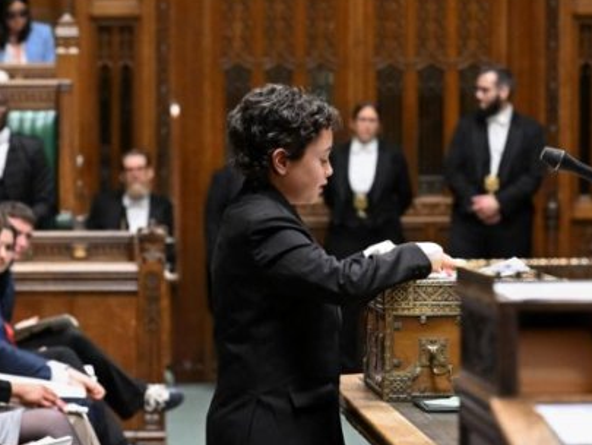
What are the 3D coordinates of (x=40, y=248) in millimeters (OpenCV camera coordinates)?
(-1196, 120, 9424)

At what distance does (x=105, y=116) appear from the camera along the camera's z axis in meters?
12.4

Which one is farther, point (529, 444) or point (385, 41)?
point (385, 41)

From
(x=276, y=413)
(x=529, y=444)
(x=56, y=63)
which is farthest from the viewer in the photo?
(x=56, y=63)

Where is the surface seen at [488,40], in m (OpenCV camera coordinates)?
(1.20, -1.13, 12.61)

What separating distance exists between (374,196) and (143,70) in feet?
5.92

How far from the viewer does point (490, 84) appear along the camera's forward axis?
11.2m

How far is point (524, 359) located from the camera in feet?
9.45

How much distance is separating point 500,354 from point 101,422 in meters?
4.55

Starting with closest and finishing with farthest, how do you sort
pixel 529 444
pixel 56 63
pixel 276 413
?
1. pixel 529 444
2. pixel 276 413
3. pixel 56 63

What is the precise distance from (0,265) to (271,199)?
308cm

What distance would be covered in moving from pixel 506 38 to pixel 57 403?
261 inches

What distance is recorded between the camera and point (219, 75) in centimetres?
1258

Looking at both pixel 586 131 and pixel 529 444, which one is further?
pixel 586 131

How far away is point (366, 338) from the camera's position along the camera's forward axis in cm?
493

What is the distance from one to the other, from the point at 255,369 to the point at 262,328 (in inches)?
3.6

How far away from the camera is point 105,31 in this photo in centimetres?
1240

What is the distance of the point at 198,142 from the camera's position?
1254cm

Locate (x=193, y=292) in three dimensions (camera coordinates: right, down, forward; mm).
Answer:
(-634, 430, 12516)

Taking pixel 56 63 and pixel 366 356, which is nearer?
pixel 366 356

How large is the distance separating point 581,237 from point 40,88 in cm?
381

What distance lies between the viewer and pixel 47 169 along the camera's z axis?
1004 centimetres

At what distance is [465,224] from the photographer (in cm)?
1123
